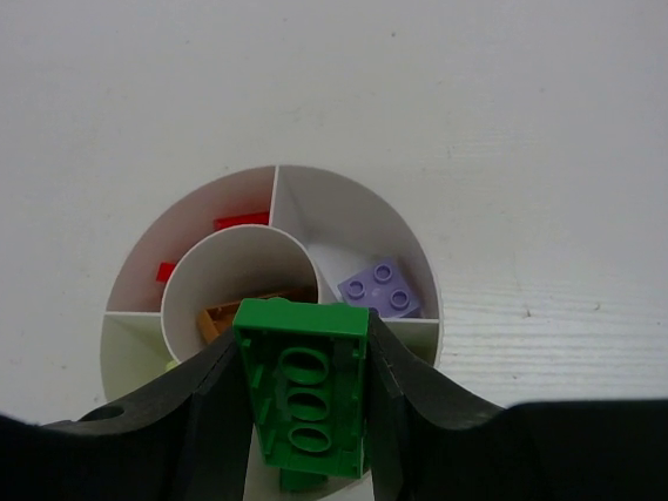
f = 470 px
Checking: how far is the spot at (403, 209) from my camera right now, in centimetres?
About 30.2 cm from the camera.
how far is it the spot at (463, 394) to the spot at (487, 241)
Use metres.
I get 0.218 m.
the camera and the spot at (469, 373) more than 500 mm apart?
no
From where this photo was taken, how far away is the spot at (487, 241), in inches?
The spot at (487, 241) sits about 11.2 in away.
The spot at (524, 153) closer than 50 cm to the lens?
yes
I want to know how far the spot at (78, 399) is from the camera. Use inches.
The depth is 11.4 in.
